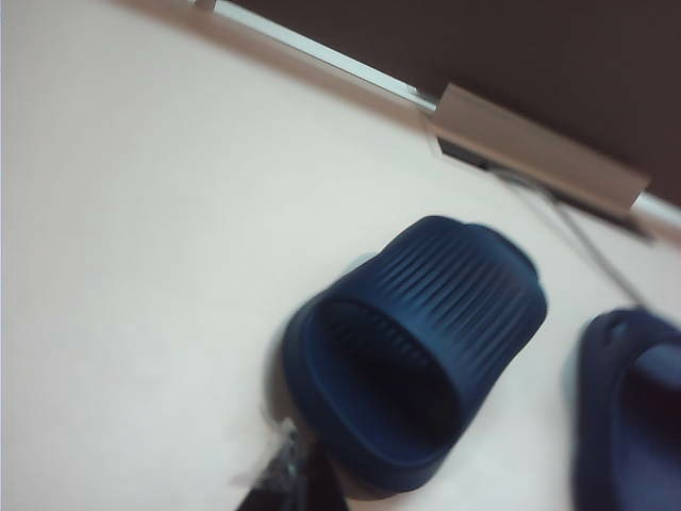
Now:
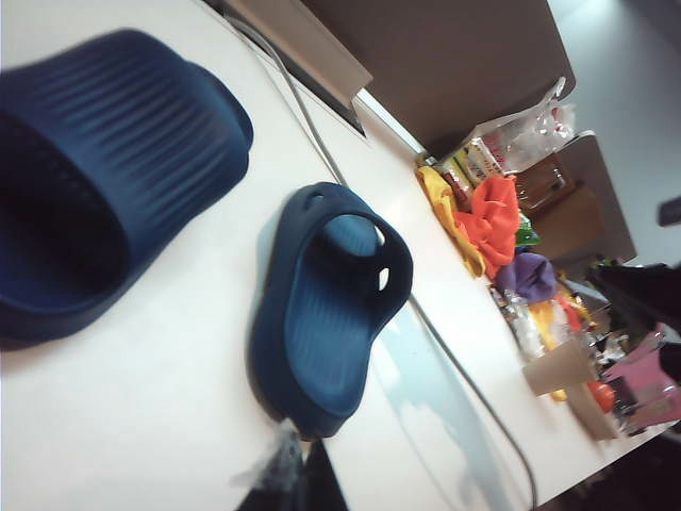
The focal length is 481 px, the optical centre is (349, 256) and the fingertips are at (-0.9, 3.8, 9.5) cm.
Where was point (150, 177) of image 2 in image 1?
[468, 337]
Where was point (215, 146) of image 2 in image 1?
[516, 299]
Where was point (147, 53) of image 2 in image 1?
[449, 233]
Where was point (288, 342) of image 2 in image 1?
[620, 493]
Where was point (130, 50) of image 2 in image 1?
[436, 234]
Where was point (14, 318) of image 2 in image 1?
[382, 471]
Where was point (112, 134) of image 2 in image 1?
[435, 306]
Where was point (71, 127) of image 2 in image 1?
[406, 306]
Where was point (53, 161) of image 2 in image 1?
[399, 336]
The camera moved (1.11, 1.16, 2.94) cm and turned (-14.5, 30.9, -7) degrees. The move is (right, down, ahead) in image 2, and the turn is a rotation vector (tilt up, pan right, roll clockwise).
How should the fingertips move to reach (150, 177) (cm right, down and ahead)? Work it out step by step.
In image 1: (468, 337)
Lens distortion: small
Without the rotation = (468, 337) rotated by (14.5, -30.9, 7) degrees = (198, 210)
Parallax in x = 198 - 150 = 48 px
Pixels from centre = 198 - 349 = -151 px
Depth = (focal length * move right - pixels from centre * move ahead) / parallax = (481 * 1.11 - (-151) * 2.94) / 48 = (533.91 - (-443.94)) / 48 = 977.85 / 48 = 20.4 cm
Right of the camera = (x - centre x) * depth / focal length = (150 - 349) * 20.4 / 481 = -8.4 cm
Down from the camera = (y - centre y) * depth / focal length = (177 - 256) * 20.4 / 481 = -3.4 cm
From the fingertips = (right, down, depth) - fingertips = (-8.4, -3.4, 20.4) - (-0.9, 3.8, 9.5) = (-7.5, -7.2, 10.9) cm
Between the fingers? no
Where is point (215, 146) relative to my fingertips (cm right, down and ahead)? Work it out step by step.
In image 1: (516, 299)
Lens distortion: small
Without the rotation = (516, 299) rotated by (14.5, -30.9, 7) degrees = (250, 178)
Parallax in x = 250 - 215 = 35 px
Pixels from centre = 250 - 349 = -99 px
Depth = (focal length * move right - pixels from centre * move ahead) / parallax = (481 * 1.11 - (-99) * 2.94) / 35 = (533.91 - (-291.06)) / 35 = 824.97 / 35 = 23.6 cm
Right of the camera = (x - centre x) * depth / focal length = (215 - 349) * 23.6 / 481 = -6.6 cm
Down from the camera = (y - centre y) * depth / focal length = (146 - 256) * 23.6 / 481 = -5.4 cm
From the fingertips = (right, down, depth) - fingertips = (-6.6, -5.4, 23.6) - (-0.9, 3.8, 9.5) = (-5.7, -9.2, 14.1) cm
Between the fingers? no
